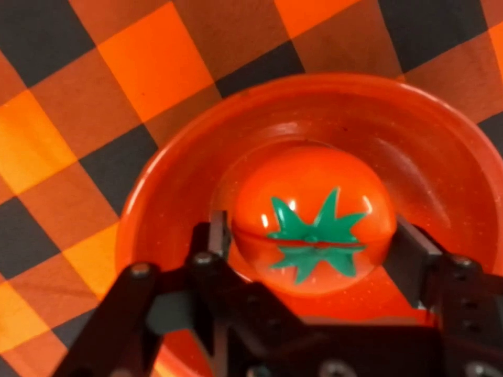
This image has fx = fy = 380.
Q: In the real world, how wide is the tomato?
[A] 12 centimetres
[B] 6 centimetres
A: [B]
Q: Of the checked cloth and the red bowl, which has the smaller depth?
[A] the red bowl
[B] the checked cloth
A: [A]
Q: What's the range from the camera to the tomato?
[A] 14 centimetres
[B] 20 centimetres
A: [A]
